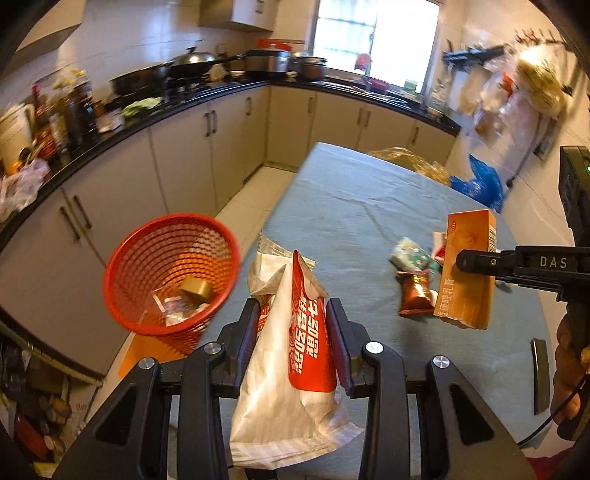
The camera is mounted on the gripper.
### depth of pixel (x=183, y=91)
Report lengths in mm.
About 814 millimetres.

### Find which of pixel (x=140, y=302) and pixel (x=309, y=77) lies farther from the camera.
Pixel (x=309, y=77).

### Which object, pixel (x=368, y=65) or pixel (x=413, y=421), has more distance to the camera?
Pixel (x=368, y=65).

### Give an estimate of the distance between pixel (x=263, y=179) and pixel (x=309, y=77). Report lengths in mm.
About 976 millimetres.

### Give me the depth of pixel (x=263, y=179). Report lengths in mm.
About 1744 millimetres.

